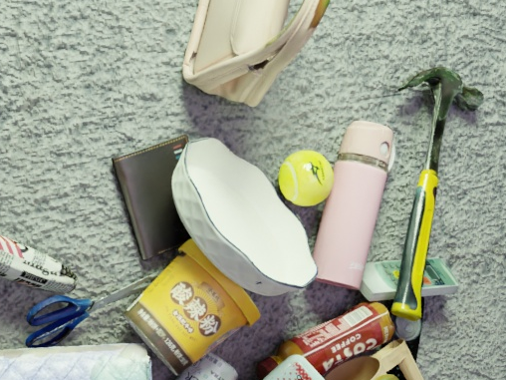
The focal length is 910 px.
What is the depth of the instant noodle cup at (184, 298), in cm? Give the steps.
Edge pixels: (229, 278), (154, 354)
Actual size parallel to the image plane ≈ 11.8 cm
Size in the image = √((229 - 154)² + (354 - 278)²) = 107 px
Distance = focal length × actual size / size in the image = 910 × 11.8 / 107 = 100.4 cm
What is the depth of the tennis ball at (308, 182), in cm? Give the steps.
Edge pixels: (304, 149), (304, 207)
Actual size parallel to the image plane ≈ 6.8 cm
Size in the image = 207 - 149 = 58 px
Distance = focal length × actual size / size in the image = 910 × 6.8 / 58 = 106.7 cm
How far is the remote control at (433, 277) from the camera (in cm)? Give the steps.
Edge pixels: (359, 289), (457, 280)
Actual size parallel to the image plane ≈ 12.5 cm
Size in the image = √((457 - 359)² + (289 - 280)²) = 98 px
Distance = focal length × actual size / size in the image = 910 × 12.5 / 98 = 116.1 cm
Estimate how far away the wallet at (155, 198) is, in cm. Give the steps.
Edge pixels: (151, 146), (151, 259)
Actual size parallel to the image plane ≈ 12.9 cm
Size in the image = 259 - 146 = 113 px
Distance = focal length × actual size / size in the image = 910 × 12.9 / 113 = 103.9 cm
